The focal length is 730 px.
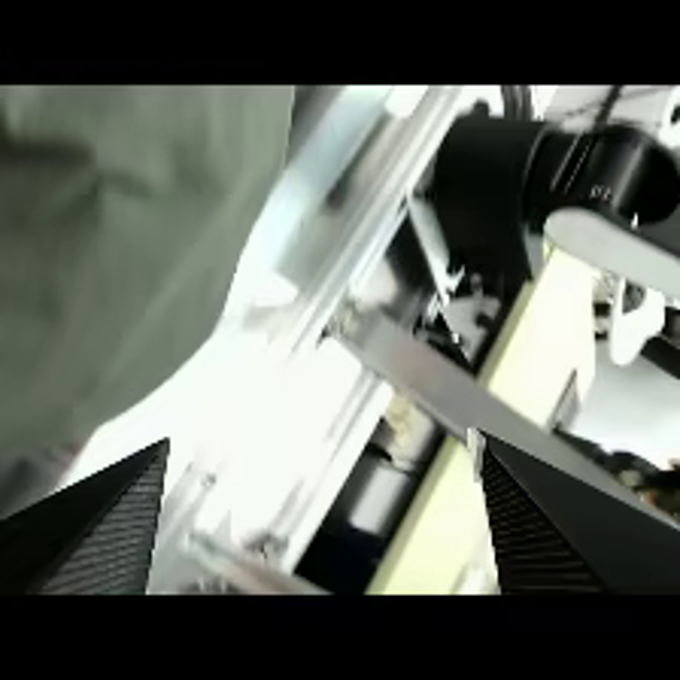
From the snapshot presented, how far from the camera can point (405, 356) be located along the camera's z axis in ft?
1.564

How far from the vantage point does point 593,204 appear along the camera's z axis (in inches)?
19.37

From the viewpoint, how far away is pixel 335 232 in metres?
0.494

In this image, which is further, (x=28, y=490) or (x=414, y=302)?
(x=414, y=302)

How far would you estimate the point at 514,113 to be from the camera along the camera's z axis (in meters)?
0.671

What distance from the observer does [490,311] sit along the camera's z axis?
2.446 ft

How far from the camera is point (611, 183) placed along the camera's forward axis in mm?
498

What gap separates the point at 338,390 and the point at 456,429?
0.125 meters

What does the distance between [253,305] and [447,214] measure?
0.212 meters

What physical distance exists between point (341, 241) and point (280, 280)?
6.6 centimetres

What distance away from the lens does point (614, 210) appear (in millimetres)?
495

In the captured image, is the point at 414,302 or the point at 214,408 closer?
the point at 214,408

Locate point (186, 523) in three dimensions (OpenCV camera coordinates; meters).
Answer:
(-0.077, 0.102, 0.429)

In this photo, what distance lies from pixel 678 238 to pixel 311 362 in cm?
25.8

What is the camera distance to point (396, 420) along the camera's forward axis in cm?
63.7

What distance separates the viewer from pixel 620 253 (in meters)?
0.507

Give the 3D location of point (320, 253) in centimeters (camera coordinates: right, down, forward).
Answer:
(0.2, -6.5, 48.5)

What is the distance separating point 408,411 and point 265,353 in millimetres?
229

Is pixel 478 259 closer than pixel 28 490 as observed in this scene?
No

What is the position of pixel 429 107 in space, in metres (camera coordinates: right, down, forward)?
(0.085, -0.185, 0.554)

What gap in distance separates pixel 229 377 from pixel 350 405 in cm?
15.2
